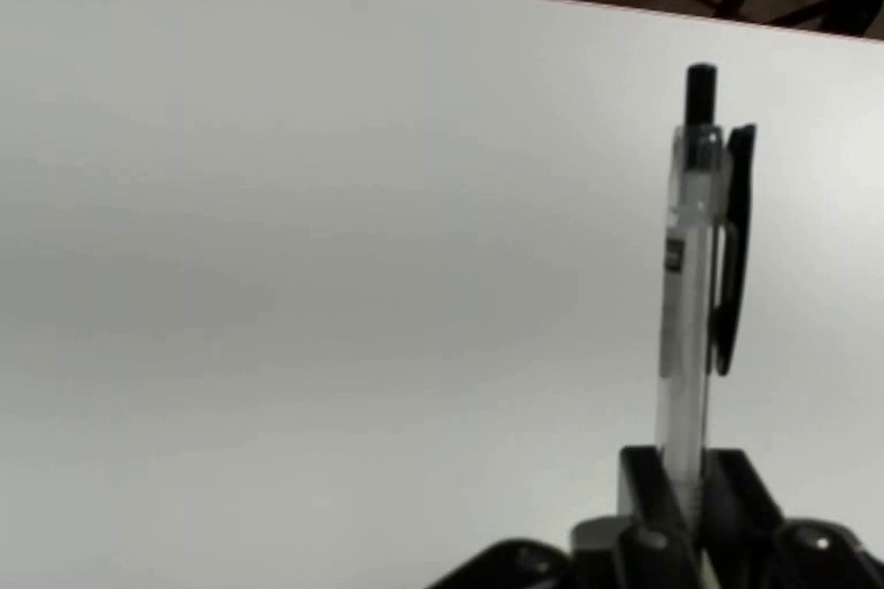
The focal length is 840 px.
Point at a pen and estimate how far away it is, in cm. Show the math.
Pixel: (686, 291)
Endpoints: (663, 294), (739, 298)
Size in pixels = sqrt((739 - 663)^2 + (298 - 294)^2) = 76 px
Real size ≈ 1.6 cm
Depth = focal length * real size / size in pixels = 840 * 1.6 / 76 = 17.7 cm
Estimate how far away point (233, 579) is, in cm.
35.4
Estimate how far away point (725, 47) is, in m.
0.41
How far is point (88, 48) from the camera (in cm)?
37.4
